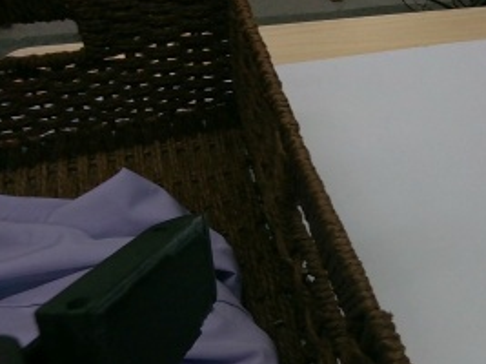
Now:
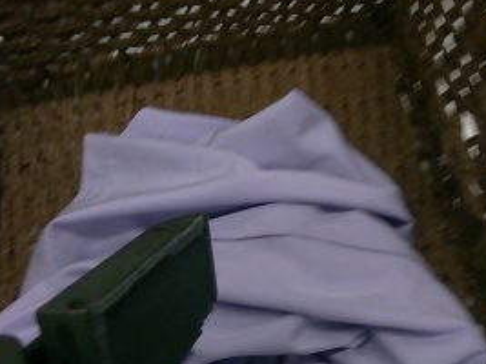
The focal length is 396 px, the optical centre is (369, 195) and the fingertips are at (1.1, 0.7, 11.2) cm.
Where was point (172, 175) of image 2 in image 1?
[1, 250]
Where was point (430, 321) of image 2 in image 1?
[225, 349]
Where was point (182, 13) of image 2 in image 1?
[37, 109]
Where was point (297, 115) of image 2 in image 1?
[128, 190]
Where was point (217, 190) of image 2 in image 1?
[43, 259]
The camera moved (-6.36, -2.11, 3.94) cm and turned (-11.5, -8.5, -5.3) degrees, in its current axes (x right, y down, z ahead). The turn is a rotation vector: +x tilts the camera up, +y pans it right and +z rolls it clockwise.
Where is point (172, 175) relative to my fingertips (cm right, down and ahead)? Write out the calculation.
Same point in image 1: (1, 250)
Lens distortion: small
Without the rotation = (1, 250) rotated by (11.5, 8.5, 5.3) degrees = (98, 141)
Shift in x = 98 - 172 = -74 px
Pixels from centre = 98 - 369 = -271 px
Depth = (focal length * move right - pixels from centre * move ahead) / shift = (396 * (-6.36) - (-271) * 3.94) / (-74) = (-2518.56 - (-1067.74)) / (-74) = -1450.82 / (-74) = 19.6 cm
Right of the camera = (x - centre x) * depth / focal length = (172 - 369) * 19.6 / 396 = -9.8 cm
Down from the camera = (y - centre y) * depth / focal length = (175 - 195) * 19.6 / 396 = -1.0 cm
From the fingertips = (right, down, depth) - fingertips = (-9.8, -1.0, 19.6) - (1.1, 0.7, 11.2) = (-10.9, -1.7, 8.4) cm
Between the fingers? no
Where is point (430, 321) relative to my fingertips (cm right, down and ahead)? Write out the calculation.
Same point in image 1: (225, 349)
Lens distortion: small
Without the rotation = (225, 349) rotated by (11.5, 8.5, 5.3) degrees = (285, 249)
Shift in x = 285 - 430 = -145 px
Pixels from centre = 285 - 369 = -84 px
Depth = (focal length * move right - pixels from centre * move ahead) / shift = (396 * (-6.36) - (-84) * 3.94) / (-145) = (-2518.56 - (-330.96)) / (-145) = -2187.6 / (-145) = 15.1 cm
Right of the camera = (x - centre x) * depth / focal length = (430 - 369) * 15.1 / 396 = 2.3 cm
Down from the camera = (y - centre y) * depth / focal length = (321 - 195) * 15.1 / 396 = 4.8 cm
From the fingertips = (right, down, depth) - fingertips = (2.3, 4.8, 15.1) - (1.1, 0.7, 11.2) = (1.2, 4.1, 3.9) cm
Between the fingers? no
